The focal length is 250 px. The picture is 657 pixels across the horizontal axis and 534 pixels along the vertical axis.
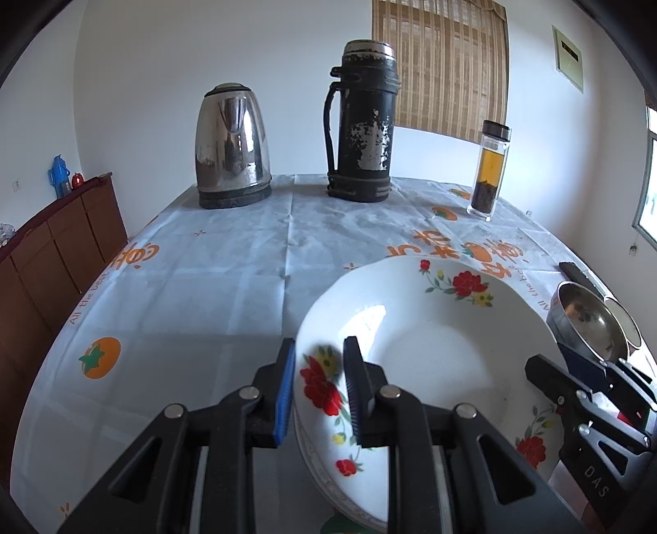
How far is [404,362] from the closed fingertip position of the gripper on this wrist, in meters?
0.053

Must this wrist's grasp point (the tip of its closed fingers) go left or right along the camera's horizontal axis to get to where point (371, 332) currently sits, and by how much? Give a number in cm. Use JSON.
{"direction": "right", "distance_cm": 3.1}

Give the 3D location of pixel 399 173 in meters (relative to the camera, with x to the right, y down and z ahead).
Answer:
(0.577, -0.795, 1.669)

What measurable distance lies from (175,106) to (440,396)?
2023 millimetres

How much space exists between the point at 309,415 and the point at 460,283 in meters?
0.138

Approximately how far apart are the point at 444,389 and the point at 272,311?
6.30 inches

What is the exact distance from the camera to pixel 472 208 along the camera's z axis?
463mm

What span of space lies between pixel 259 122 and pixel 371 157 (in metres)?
0.229

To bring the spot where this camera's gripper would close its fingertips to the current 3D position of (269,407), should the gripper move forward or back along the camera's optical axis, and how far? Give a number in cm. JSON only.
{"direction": "back", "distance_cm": 5.8}

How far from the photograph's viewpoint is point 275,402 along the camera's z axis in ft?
0.243

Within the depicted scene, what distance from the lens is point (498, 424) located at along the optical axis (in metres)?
0.103

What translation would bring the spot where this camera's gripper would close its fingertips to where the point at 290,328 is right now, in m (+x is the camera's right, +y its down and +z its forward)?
(-0.026, 0.006, 0.082)

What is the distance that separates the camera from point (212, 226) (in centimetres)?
37.4

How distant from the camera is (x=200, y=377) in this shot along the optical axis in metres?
0.167

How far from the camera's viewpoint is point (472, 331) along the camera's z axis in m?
0.150

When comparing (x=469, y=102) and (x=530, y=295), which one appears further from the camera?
(x=469, y=102)

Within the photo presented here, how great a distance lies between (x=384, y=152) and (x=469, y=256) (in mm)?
245

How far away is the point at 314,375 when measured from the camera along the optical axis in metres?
0.107

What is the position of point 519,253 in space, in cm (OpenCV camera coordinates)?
(35.1, -4.9, 34.0)

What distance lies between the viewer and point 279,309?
230mm

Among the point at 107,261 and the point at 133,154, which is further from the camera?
the point at 107,261

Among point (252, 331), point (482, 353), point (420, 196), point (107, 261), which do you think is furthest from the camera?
point (107, 261)

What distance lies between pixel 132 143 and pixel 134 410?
2.149 metres

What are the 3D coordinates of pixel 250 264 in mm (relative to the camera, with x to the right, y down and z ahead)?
(-83, -19, 288)

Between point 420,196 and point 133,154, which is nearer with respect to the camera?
point 420,196

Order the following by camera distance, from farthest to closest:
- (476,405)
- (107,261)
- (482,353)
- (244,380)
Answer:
(107,261) → (244,380) → (482,353) → (476,405)

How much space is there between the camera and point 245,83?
1.205 m
